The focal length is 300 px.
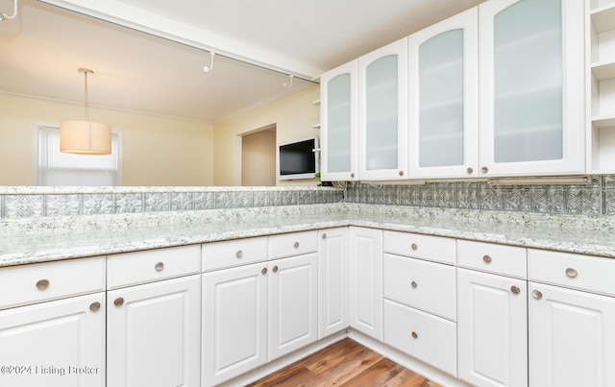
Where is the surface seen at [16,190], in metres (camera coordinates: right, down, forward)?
(-1.37, -0.01, 1.41)

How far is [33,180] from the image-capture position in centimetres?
406

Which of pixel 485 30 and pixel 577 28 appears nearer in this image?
pixel 577 28

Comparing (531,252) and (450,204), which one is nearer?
(531,252)

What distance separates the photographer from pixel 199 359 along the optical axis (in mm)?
1420

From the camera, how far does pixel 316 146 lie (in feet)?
9.81

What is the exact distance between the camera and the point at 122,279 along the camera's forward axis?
121 cm

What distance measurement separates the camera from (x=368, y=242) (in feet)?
6.43

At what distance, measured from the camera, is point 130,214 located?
167cm

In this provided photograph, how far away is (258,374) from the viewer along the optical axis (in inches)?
66.3

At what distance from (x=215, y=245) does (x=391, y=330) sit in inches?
46.7

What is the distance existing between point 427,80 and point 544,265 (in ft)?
3.85

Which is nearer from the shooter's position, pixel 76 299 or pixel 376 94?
pixel 76 299

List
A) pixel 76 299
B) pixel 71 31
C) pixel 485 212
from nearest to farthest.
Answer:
pixel 76 299
pixel 485 212
pixel 71 31

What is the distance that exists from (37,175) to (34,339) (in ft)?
13.6

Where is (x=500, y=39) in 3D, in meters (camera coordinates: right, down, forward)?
(0.98, -0.78, 1.53)

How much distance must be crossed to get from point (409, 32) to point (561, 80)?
108 cm

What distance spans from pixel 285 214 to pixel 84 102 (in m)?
3.84

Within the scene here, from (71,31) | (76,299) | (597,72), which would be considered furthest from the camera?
(71,31)

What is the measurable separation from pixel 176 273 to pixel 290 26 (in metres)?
1.72

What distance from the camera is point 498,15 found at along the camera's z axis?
5.01 ft

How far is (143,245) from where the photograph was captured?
1235 mm

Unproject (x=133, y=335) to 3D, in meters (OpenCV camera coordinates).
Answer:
(-0.72, 0.59, 1.24)
